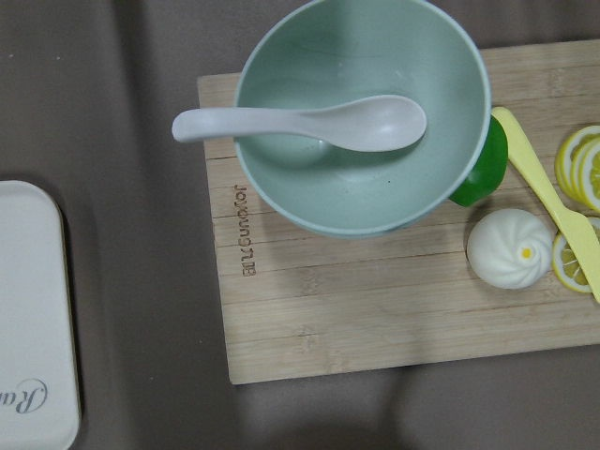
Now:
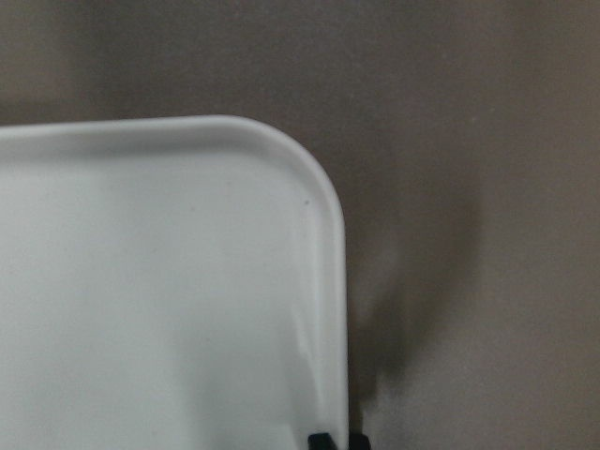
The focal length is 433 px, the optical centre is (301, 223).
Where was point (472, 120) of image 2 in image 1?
[125, 180]
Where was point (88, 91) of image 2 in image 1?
out of view
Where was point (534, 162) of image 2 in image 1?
[153, 196]
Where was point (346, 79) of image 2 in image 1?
[75, 166]
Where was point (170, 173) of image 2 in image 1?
[6, 202]
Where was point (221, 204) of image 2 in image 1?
[25, 213]
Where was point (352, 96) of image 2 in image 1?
[78, 172]
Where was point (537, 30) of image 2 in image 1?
[147, 147]
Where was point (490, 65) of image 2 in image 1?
[130, 160]
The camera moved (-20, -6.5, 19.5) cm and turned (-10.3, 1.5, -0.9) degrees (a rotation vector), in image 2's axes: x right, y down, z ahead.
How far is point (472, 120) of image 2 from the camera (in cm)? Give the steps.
In image 1: (125, 180)
Lens distortion: small
Without the rotation = (125, 180) rotated by (10.3, -1.5, 0.9) degrees = (106, 95)
Shift in x = 106 - 472 = -366 px
Pixels from centre = 106 - 301 = -195 px
Depth = (focal length * move right - pixels from centre * move ahead) / shift = (433 * (-20) - (-195) * 19.5) / (-366) = (-8660 - (-3802.5)) / (-366) = -4857.5 / (-366) = 13.3 cm
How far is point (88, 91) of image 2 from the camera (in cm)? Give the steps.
In image 1: out of view, so can't triangulate
Estimated depth ~ 12.6 cm
